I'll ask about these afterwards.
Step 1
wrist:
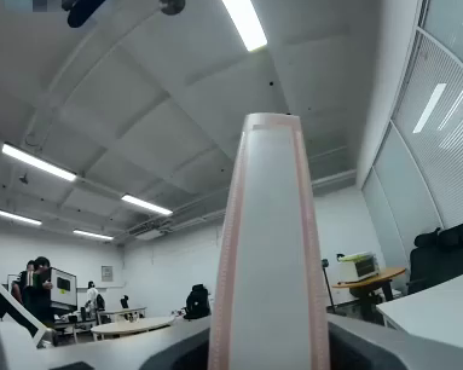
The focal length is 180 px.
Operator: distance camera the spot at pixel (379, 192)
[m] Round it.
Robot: roughly 2.3 m
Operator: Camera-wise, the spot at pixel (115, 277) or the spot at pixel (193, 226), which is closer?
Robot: the spot at pixel (193, 226)
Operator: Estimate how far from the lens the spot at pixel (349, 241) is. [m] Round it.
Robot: roughly 2.9 m
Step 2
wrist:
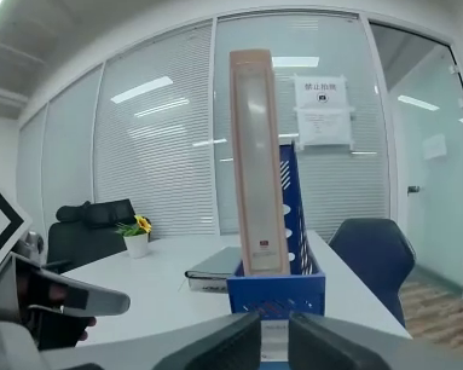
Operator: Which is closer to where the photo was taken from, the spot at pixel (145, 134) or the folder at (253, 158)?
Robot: the folder at (253, 158)
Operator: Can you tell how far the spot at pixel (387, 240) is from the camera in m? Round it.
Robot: roughly 0.6 m
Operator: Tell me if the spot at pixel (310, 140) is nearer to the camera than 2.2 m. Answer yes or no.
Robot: yes
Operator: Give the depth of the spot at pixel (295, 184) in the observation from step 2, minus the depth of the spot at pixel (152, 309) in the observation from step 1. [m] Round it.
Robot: -4.0 m
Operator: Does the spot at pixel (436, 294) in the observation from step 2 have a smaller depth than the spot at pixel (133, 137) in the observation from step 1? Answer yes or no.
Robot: yes
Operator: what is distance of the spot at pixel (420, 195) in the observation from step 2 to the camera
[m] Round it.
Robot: roughly 1.3 m
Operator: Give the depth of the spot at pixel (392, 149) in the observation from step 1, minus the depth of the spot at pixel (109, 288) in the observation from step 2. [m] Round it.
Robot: 1.2 m
